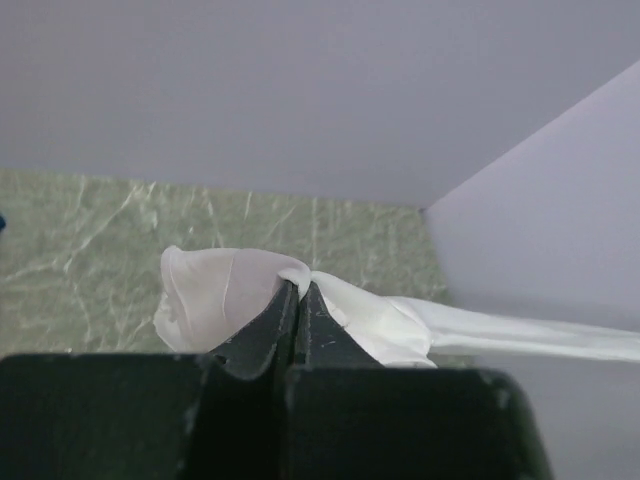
Q1. When you look at this picture and think about how far things are from the camera, which would you say is nearer, the point at 318,301 or the point at 586,424?
A1. point at 318,301

Q2. Which is more close to camera, the point at 102,43 or the point at 592,189?
A2. point at 102,43

Q3. Depth of the point at 27,119 minus depth of the point at 84,40? Use inches.
A3. 2.9

Q4. Work out how far the point at 272,46 is from the camera's viewpoint. Use inches.
A4. 19.2

